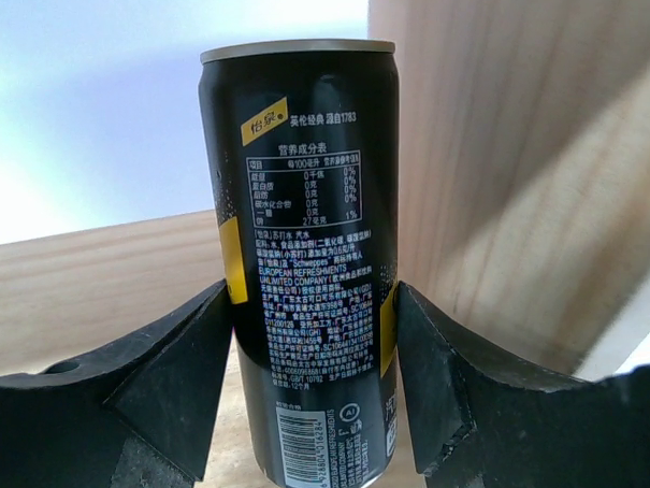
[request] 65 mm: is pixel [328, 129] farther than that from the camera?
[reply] yes
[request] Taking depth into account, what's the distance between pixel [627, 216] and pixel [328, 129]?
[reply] 6.5 cm
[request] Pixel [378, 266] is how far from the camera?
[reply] 12.0 cm
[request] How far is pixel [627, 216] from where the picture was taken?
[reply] 7.9 cm
